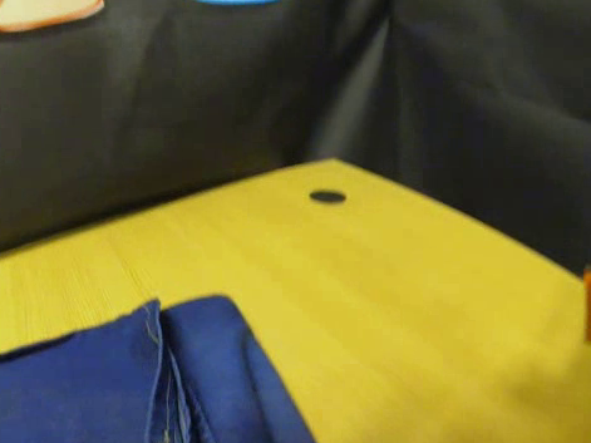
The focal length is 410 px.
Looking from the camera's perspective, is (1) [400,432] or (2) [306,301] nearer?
(1) [400,432]

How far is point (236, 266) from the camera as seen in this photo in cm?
42.2

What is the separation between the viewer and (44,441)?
18.8 cm

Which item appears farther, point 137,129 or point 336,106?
point 336,106

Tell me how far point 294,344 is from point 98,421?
0.172 meters

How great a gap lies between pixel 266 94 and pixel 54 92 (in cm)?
30.9

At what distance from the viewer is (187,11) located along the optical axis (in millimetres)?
476

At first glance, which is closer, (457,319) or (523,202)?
(457,319)

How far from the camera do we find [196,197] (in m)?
0.569

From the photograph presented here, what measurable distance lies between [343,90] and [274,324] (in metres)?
0.519

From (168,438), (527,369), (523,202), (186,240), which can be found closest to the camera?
(168,438)

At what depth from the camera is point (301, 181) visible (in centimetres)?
63.3

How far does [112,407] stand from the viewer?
8.74 inches

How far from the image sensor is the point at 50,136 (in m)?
0.423

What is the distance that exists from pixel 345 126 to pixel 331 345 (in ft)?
1.663

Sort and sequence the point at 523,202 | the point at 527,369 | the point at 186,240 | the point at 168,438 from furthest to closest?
1. the point at 523,202
2. the point at 186,240
3. the point at 527,369
4. the point at 168,438

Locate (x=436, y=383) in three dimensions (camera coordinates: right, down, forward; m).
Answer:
(0.120, 0.137, 0.285)

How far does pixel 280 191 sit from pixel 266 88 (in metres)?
0.186

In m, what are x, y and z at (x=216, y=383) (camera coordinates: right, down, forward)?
(-0.050, 0.122, 0.242)

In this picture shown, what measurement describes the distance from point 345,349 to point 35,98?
0.464 metres

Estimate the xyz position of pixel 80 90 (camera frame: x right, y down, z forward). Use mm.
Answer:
(-248, -200, 428)

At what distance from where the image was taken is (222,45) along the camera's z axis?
52.7cm

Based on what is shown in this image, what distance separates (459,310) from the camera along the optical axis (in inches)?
14.65
